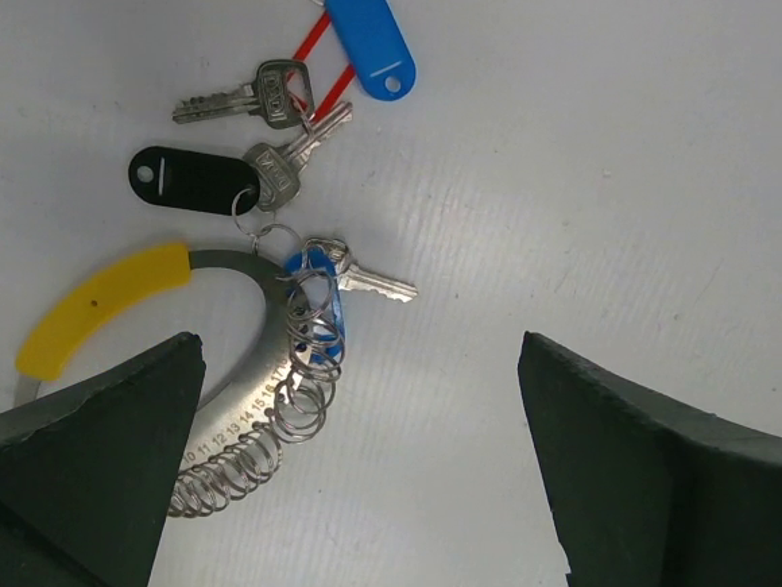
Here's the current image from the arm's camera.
- How far would my fingertips travel in a straight line to get to the silver key at column 267, row 97? Tell me briefly.
- About 105 millimetres from the silver key at column 267, row 97.
- Determine if the end effector, advanced 250 millimetres along its pointing direction, would still be short of the blue tag at column 366, row 26. Write 1 for yes and 0 for no.
- 0
